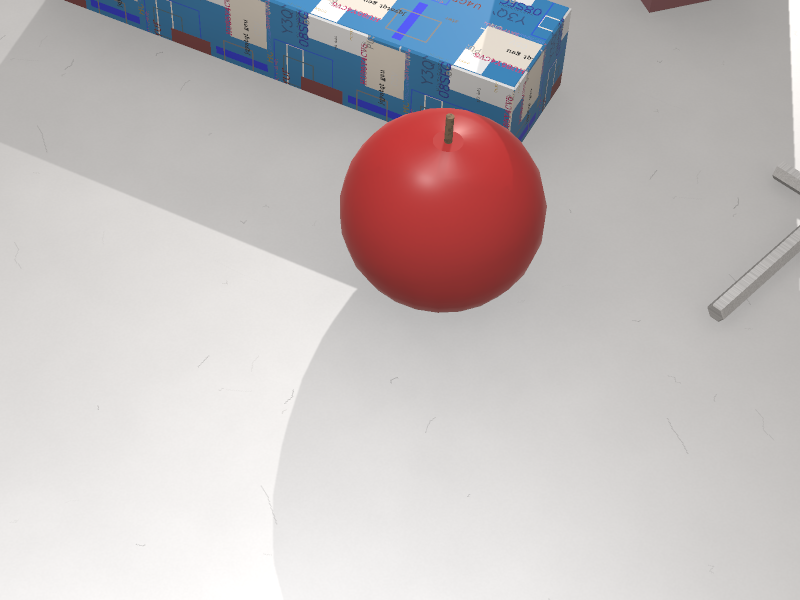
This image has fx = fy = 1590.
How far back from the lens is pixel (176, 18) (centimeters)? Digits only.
58.5
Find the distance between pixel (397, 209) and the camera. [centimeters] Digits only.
47.4
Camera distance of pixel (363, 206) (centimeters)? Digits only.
48.1
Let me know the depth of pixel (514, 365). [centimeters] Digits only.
50.1
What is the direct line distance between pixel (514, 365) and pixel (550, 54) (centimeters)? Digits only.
12.1
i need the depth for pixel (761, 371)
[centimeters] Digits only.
50.3
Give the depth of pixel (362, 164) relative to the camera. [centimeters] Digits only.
48.7
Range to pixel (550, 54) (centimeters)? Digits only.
55.6
